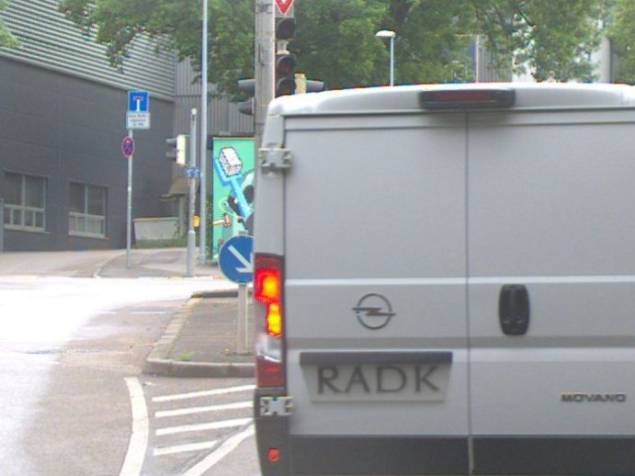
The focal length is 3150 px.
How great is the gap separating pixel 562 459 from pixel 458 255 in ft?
3.23

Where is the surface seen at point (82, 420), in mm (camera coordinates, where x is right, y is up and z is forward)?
(-1670, -1287, 22325)

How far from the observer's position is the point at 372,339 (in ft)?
45.1

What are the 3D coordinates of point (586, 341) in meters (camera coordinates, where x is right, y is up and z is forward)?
(1.16, -0.44, 13.56)

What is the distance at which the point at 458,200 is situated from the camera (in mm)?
13683

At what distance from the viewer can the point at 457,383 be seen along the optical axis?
13684 mm

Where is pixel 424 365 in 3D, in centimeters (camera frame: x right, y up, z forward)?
(46, -55, 1370)

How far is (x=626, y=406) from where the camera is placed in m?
13.5

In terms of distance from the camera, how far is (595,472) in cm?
1351

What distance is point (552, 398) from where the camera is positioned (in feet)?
44.6

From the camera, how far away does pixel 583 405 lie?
1357 centimetres

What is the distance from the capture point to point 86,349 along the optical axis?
2964 cm

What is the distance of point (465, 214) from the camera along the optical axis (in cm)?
1365
